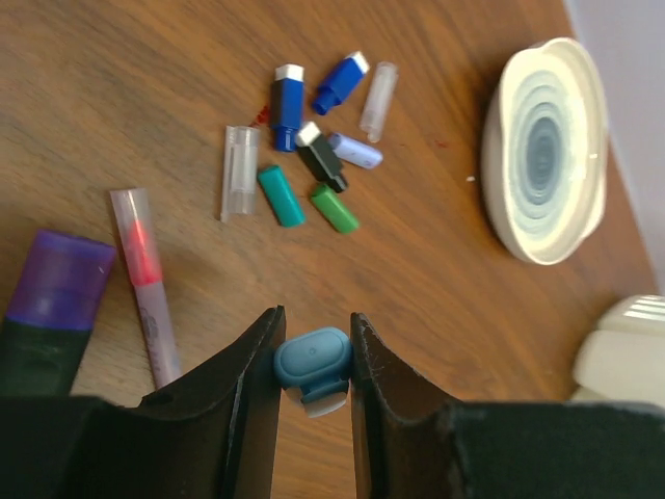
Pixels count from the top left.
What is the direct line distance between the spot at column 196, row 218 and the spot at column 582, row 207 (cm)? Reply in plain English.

The actual distance between the spot at column 196, row 218 and the spot at column 582, row 207 is close to 37 centimetres.

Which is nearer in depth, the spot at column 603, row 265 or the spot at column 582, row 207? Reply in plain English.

Looking at the spot at column 603, row 265 and the spot at column 582, row 207, the camera sits closer to the spot at column 582, row 207.

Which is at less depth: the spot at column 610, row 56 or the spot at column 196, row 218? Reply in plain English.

The spot at column 610, row 56 and the spot at column 196, row 218 differ in depth, and the closer of them is the spot at column 196, row 218.

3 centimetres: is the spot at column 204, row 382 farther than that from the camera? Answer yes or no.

yes

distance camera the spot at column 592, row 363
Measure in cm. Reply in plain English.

From the look of it, the spot at column 592, row 363 is 45 centimetres from the camera.

